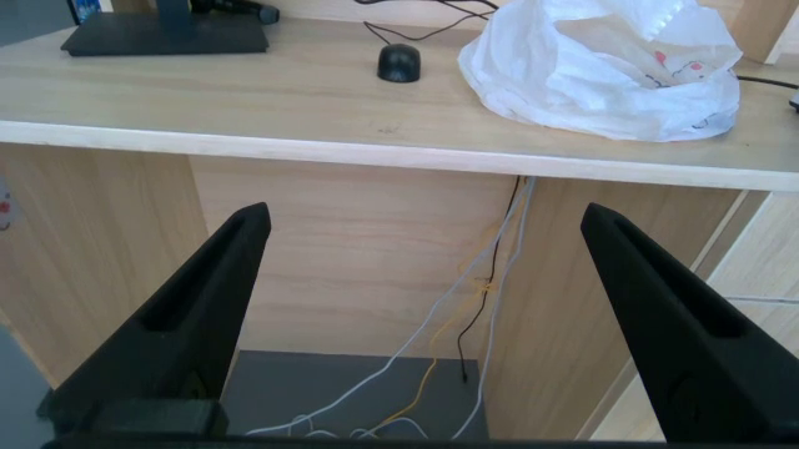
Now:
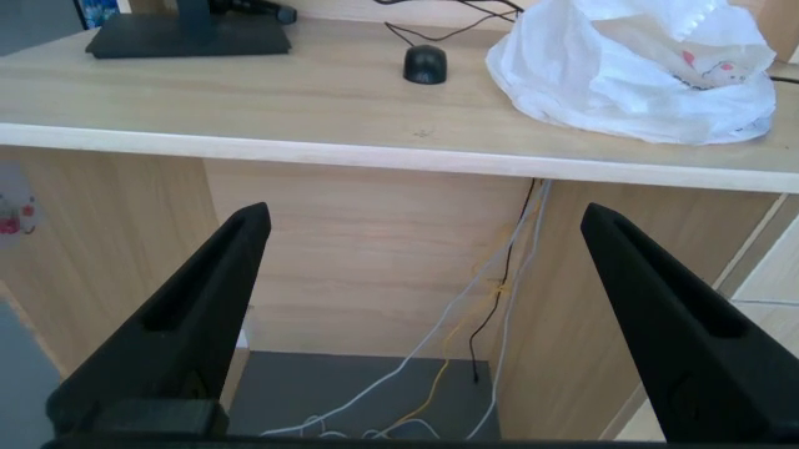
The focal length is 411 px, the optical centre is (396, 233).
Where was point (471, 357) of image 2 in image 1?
[459, 356]
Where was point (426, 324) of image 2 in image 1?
[414, 323]
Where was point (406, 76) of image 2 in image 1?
[379, 75]
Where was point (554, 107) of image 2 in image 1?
[520, 105]
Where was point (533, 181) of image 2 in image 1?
[517, 179]
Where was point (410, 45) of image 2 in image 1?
[386, 44]
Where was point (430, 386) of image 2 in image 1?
[418, 384]
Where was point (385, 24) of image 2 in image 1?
[364, 23]
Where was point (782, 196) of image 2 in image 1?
[743, 192]
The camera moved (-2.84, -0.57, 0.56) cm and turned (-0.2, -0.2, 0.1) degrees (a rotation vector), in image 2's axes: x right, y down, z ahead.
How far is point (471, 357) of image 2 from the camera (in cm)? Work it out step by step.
In image 1: (459, 356)
Lens distortion: small
With the camera's turn undone = (459, 356) rotated by (0.2, 0.2, -0.1) degrees = (461, 354)
Parallax in x = 461 − 471 = -10 px
Pixels from centre = 461 − 396 = 65 px
Depth = (focal length × move right − pixels from centre × move ahead) ÷ parallax = (411 × (-2.84) − 65 × 0.56) ÷ (-10) = (-1167.24 − 36.4) ÷ (-10) = -1203.64 ÷ (-10) = 120.4 cm
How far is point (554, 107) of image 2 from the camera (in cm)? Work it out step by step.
In image 1: (520, 105)
Lens distortion: small
With the camera's turn undone = (520, 105) rotated by (0.2, 0.2, -0.1) degrees = (521, 103)
Parallax in x = 521 − 554 = -33 px
Pixels from centre = 521 − 396 = 125 px
Depth = (focal length × move right − pixels from centre × move ahead) ÷ parallax = (411 × (-2.84) − 125 × 0.56) ÷ (-33) = (-1167.24 − 70) ÷ (-33) = -1237.24 ÷ (-33) = 37.5 cm
